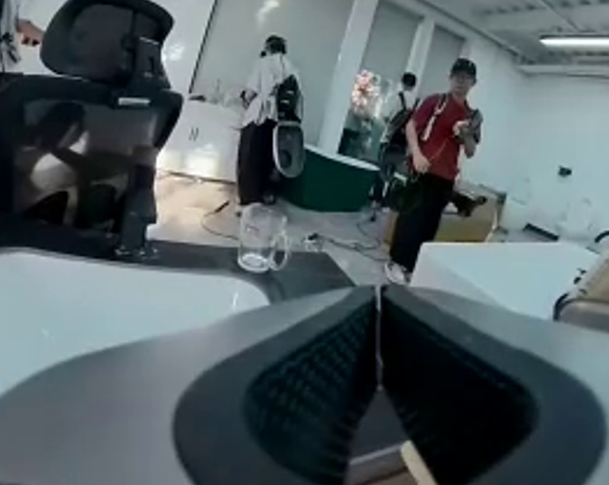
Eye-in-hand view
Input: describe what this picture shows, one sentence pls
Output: A wide-angle view past dark gripper fingers in a bright white room, with a clear glass mug on a dark surface, a black mesh office chair on the left, and several people standing in the background, one in a red shirt and dark cap.
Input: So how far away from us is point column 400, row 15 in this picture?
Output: 3.65 m
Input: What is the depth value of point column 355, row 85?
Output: 3.90 m
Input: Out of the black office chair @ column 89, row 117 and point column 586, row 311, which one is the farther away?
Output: the black office chair @ column 89, row 117
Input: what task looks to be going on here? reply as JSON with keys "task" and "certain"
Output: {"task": "unclear; the gripper is near a tabletop with nothing clearly held, while people stand in the background", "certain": false}
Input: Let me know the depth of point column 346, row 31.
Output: 3.58 m
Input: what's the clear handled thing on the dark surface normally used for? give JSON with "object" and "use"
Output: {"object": "glass mug", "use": "holding drinks"}
